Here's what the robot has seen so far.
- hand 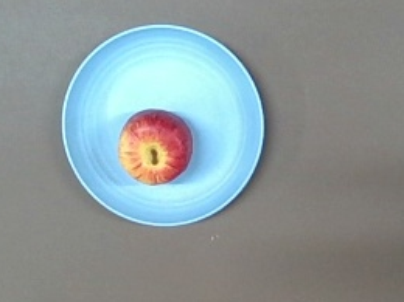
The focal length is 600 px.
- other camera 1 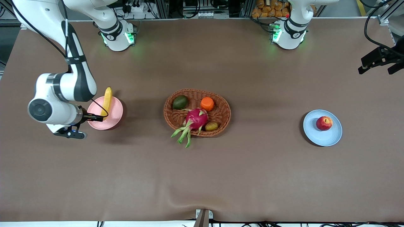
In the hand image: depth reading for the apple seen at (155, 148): 558 mm
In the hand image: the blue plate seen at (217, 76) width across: 200 mm
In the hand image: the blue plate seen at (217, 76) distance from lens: 600 mm
